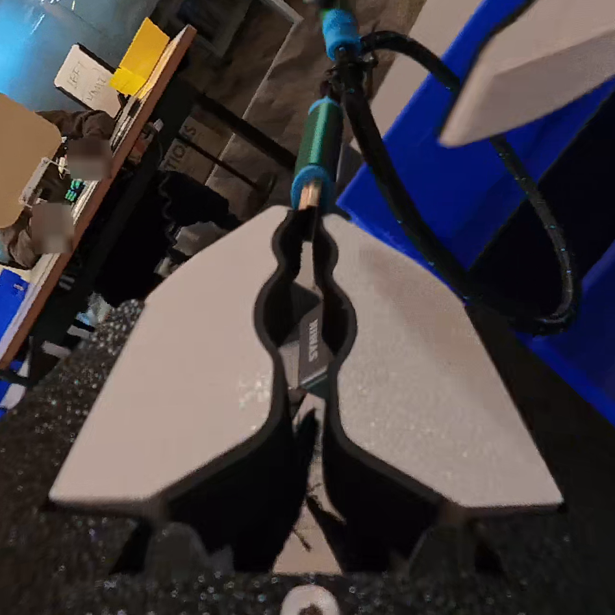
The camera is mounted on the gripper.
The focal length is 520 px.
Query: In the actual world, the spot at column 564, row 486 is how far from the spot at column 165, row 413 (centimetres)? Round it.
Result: 5 centimetres
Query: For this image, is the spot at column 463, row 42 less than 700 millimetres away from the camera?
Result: yes
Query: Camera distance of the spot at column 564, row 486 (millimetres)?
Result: 68 millimetres
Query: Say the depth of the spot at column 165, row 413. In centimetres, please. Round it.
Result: 8 centimetres
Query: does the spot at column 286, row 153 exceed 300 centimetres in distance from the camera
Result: no
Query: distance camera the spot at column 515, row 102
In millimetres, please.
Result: 93 millimetres
